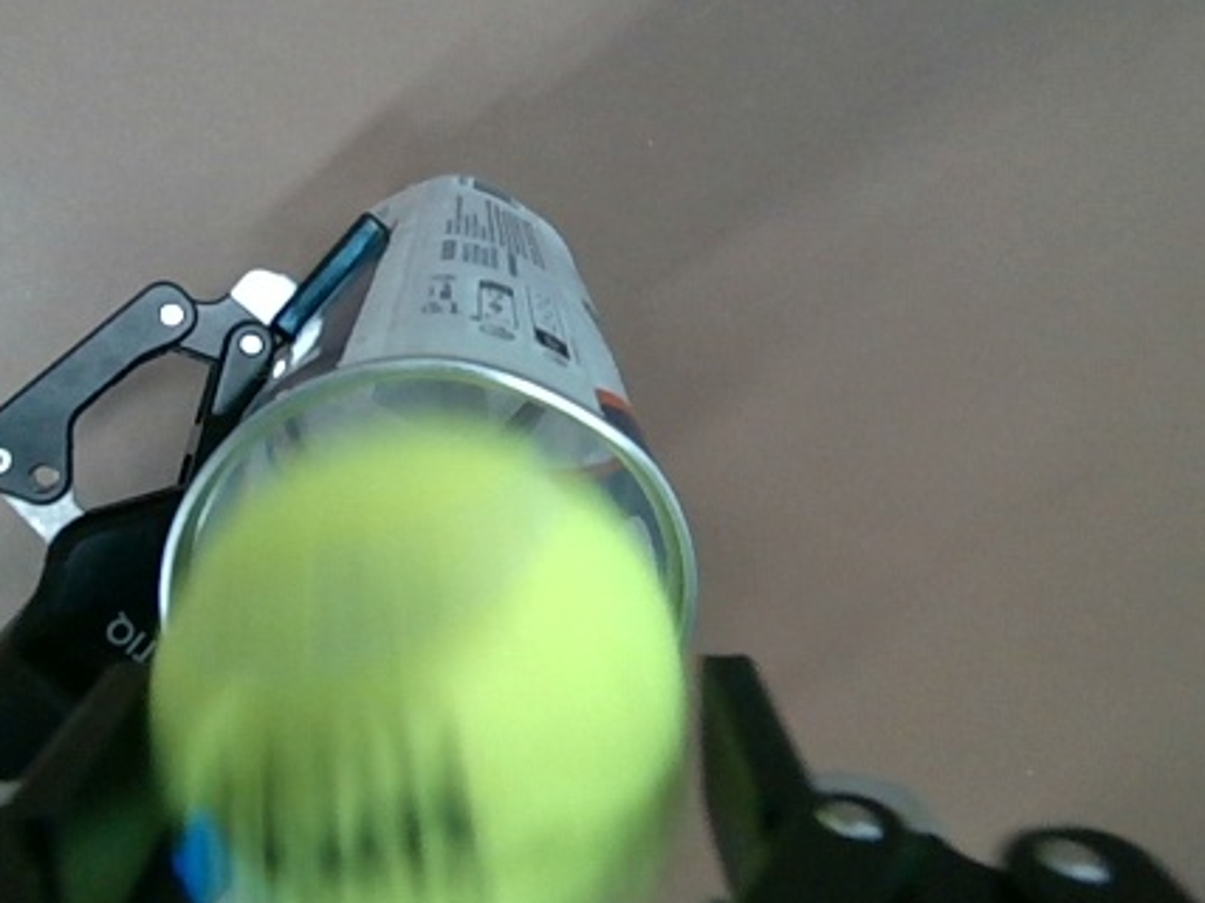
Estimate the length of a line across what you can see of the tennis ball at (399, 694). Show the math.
True span: about 6.1 cm
Opposite edges: (150, 694), (684, 694)
Span in the image = 684 - 150 = 534 px
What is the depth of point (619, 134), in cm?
34.5
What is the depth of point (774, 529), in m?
0.388
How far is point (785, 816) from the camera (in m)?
0.112
